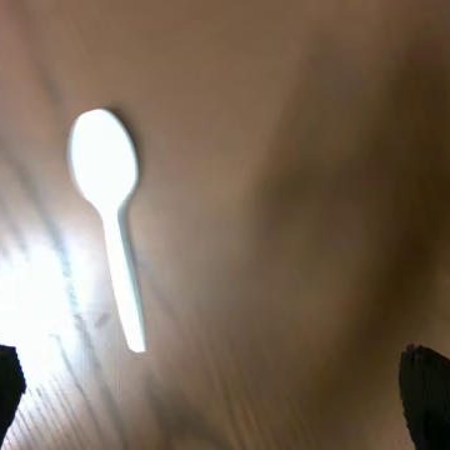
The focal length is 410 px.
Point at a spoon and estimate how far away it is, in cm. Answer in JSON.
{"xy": [104, 168], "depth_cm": 27.2}
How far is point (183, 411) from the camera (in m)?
0.297
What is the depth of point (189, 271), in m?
0.287
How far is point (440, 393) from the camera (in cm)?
7.9
